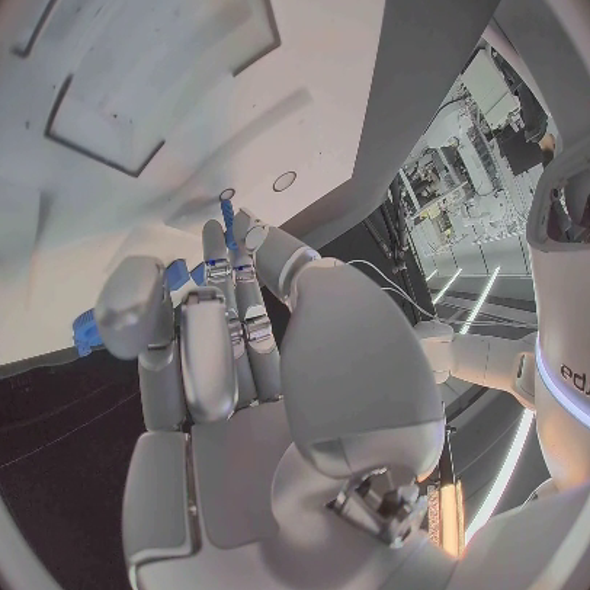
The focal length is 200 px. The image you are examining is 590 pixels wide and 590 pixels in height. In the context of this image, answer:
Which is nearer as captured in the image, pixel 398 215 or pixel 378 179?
pixel 378 179

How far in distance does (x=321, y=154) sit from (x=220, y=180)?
92 millimetres

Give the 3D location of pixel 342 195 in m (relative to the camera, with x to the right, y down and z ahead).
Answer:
(0.076, -0.126, 0.288)

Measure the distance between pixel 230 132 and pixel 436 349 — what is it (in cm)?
47.9

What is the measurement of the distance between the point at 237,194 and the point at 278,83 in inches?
2.87

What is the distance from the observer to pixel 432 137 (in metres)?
1.549

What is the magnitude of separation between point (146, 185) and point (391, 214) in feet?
2.484

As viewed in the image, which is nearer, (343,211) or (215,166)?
(215,166)

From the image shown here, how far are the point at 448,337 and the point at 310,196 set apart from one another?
1.300 ft

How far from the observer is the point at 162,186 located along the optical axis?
0.086 meters

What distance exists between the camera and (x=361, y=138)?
16.1 centimetres

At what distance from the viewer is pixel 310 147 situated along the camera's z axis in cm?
13.5

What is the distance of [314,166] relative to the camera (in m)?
0.164

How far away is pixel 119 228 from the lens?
0.087 meters

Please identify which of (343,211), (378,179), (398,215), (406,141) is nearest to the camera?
(406,141)

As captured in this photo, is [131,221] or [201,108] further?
[131,221]

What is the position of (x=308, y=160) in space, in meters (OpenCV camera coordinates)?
(0.012, -0.092, 0.150)

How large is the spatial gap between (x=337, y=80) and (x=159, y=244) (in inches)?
6.08

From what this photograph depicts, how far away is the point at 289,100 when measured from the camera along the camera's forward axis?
0.086 m

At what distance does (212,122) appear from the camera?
0.238 feet

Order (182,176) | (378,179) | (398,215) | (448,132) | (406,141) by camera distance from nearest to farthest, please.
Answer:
(182,176) < (406,141) < (378,179) < (398,215) < (448,132)

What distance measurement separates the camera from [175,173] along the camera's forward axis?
0.278ft

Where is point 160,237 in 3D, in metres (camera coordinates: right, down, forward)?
(-0.099, -0.033, 0.121)
